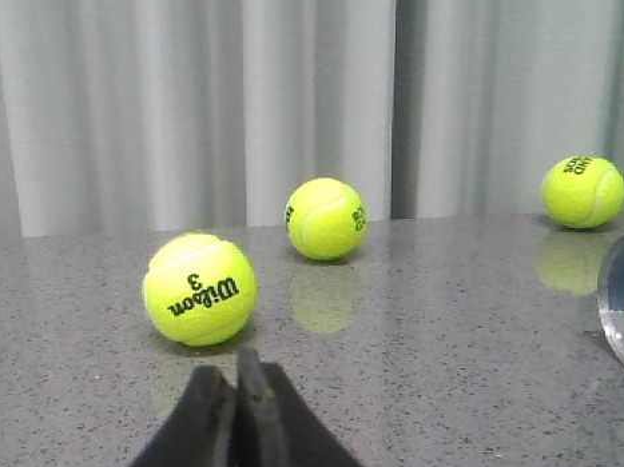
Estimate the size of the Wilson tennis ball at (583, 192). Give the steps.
Physical span ≈ 6.5 cm
Edge pixels: (567, 159), (600, 225)
Span in the image = √((600 − 567)² + (225 − 159)²) = 74 px
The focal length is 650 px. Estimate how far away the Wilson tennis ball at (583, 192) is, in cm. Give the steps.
Depth = focal length × physical span ÷ span in the image = 650 × 6.5 ÷ 74 = 57.1 cm
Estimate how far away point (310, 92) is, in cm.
65.6
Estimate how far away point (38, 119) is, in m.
0.637
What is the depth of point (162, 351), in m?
0.394
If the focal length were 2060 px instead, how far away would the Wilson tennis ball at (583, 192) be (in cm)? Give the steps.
Depth = focal length × physical span ÷ span in the image = 2060 × 6.5 ÷ 74 = 180.9 cm
